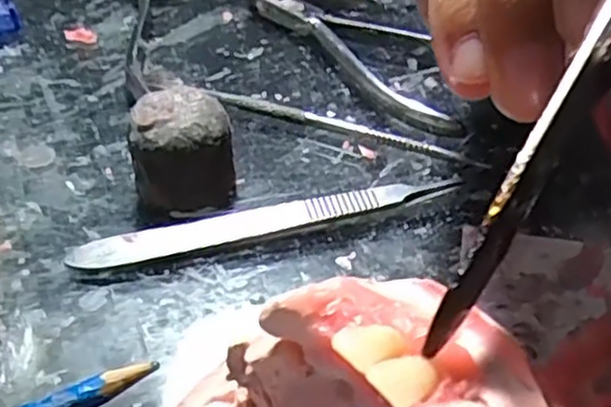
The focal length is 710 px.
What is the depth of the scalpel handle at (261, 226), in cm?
21.8
